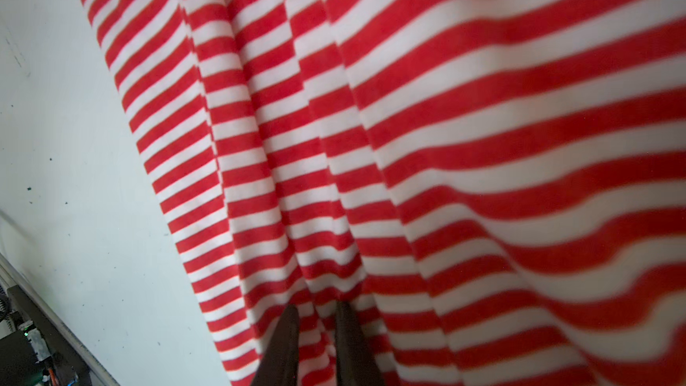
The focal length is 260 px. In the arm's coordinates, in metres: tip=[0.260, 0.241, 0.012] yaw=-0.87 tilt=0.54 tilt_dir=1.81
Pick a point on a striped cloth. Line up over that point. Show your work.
Striped cloth: at (406, 112)
Spot straight below the gripper: (313, 318)
Error right in the picture ~ 0.028 m
Error up in the picture ~ 0.069 m
Picture right, in the arm's axes = (cos(yaw), sin(yaw)) = (cos(-0.87), sin(-0.87)) = (0.645, -0.764)
Picture up, in the arm's axes = (-sin(yaw), cos(yaw)) = (0.764, 0.645)
Move = error right * picture right + error up * picture up = 0.028 * (0.645, -0.764) + 0.069 * (0.764, 0.645) = (0.071, 0.023) m
New position = tip + move = (0.260, 0.241) + (0.071, 0.023) = (0.331, 0.264) m
Distance to move = sqrt(0.071**2 + 0.023**2) = 0.075 m
Lined up to begin with (within 0.02 m)? 0.075 >= 0.02, so no
